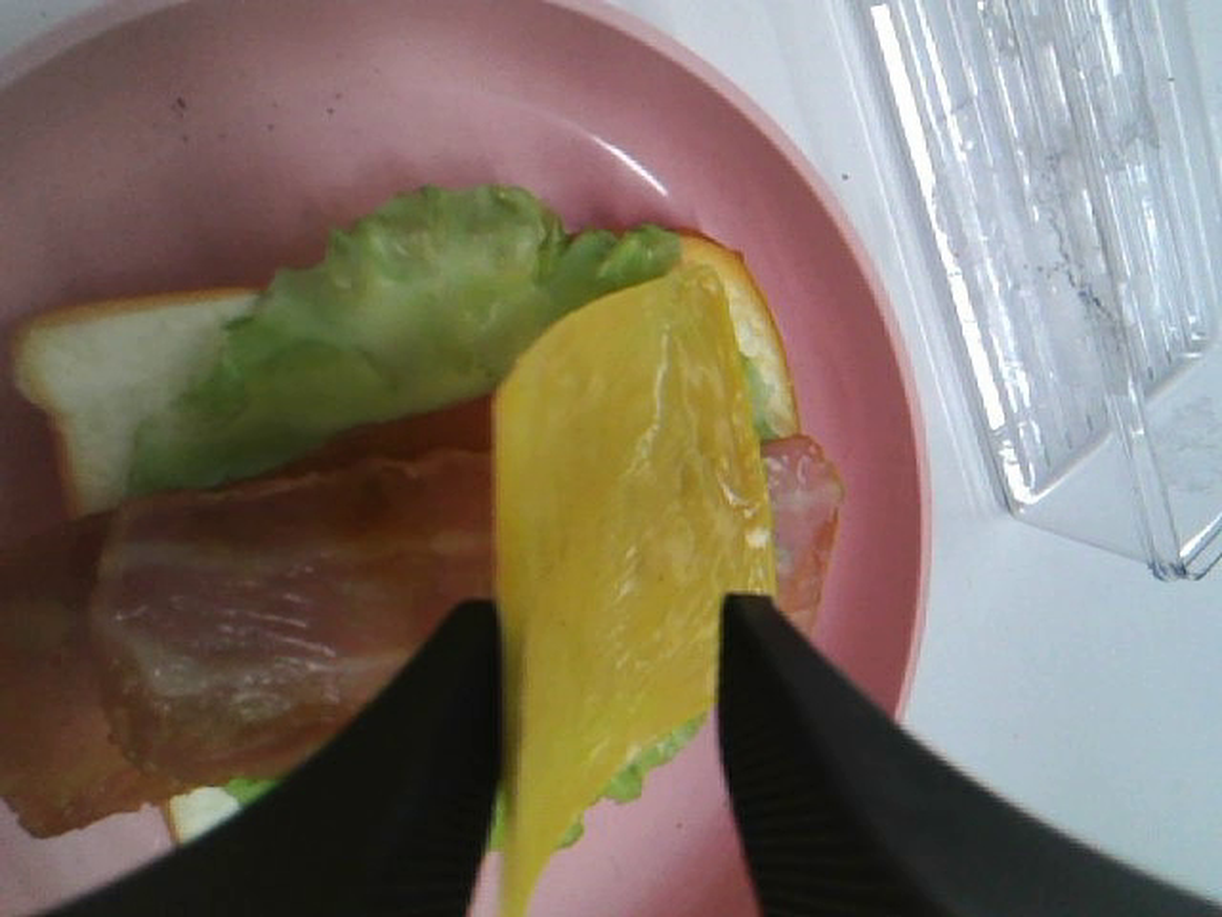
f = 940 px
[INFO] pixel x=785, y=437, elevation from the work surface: 3 cm.
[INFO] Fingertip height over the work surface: 7 cm.
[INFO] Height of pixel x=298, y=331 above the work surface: 3 cm.
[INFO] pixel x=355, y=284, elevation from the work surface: 3 cm.
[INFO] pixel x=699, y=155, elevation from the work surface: 2 cm.
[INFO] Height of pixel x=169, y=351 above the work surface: 3 cm.
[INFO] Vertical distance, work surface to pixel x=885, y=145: 0 cm.
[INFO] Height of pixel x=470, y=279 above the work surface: 3 cm.
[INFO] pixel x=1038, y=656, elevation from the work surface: 0 cm.
